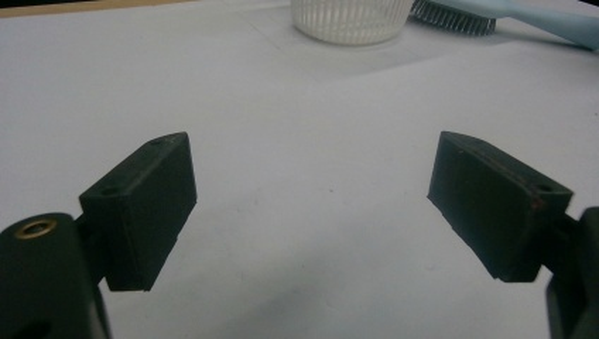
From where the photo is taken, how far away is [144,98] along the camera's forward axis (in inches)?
8.61

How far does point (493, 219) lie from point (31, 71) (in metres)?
0.306

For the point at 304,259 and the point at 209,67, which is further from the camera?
the point at 209,67

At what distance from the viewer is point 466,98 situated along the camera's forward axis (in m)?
0.258

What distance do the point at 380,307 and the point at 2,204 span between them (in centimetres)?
18.3

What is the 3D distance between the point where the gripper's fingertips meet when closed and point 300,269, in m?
0.058

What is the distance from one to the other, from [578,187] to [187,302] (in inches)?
9.28

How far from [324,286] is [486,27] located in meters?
0.376

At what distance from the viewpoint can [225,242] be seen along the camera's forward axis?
0.144 meters

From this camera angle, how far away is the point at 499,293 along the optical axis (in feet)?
0.453

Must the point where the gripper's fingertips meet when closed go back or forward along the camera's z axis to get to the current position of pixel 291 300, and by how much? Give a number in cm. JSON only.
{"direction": "forward", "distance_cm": 2.0}

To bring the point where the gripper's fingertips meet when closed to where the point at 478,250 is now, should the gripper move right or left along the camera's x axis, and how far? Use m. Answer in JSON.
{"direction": "right", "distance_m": 0.044}

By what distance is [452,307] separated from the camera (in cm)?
13.2

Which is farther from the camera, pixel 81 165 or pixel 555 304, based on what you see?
pixel 81 165

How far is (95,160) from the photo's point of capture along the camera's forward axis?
0.563 feet

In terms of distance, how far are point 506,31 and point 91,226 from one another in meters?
0.478

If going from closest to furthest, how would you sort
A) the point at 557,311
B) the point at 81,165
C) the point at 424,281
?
the point at 557,311 < the point at 424,281 < the point at 81,165

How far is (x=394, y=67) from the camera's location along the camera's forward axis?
28.6 centimetres

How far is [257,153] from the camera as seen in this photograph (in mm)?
188

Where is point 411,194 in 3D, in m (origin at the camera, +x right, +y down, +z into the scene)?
(0.064, 0.014, 0.176)

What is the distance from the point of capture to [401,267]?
0.142 meters

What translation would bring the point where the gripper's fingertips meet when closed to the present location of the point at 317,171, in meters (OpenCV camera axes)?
(0.006, 0.006, 0.074)

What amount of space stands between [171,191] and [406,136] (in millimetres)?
171

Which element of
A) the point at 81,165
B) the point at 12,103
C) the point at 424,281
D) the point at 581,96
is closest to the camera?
the point at 424,281

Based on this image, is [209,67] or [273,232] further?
[209,67]

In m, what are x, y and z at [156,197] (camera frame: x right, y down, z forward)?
(-0.036, 0.007, 0.078)

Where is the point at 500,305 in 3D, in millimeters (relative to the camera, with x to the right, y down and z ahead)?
(88, 60, 134)
